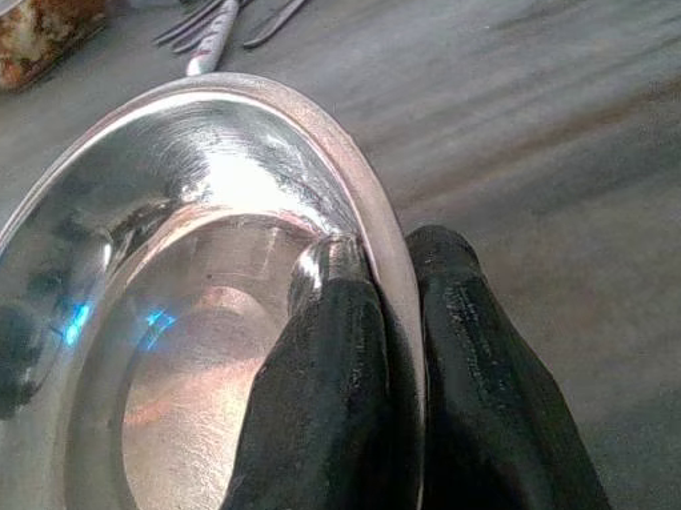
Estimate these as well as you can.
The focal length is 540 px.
Give me the direct distance from the surface at [220, 41] to the surface at [259, 172]. Reply in plain English.
The Euclidean distance from the surface at [220, 41] to the surface at [259, 172] measures 17.2 cm.
How far is the surface at [80, 356] located from the surface at [68, 227]? Reply in plain English.
The distance separating the surface at [80, 356] and the surface at [68, 227] is roughly 3.9 cm.
Depth to the surface at [80, 356], please. Reply in plain English.
The surface at [80, 356] is at a depth of 16.2 cm.
Can you tell how far the surface at [68, 227] is from the camera? Reply in plain English.
Relative to the camera, the surface at [68, 227] sits at a depth of 15.5 cm.
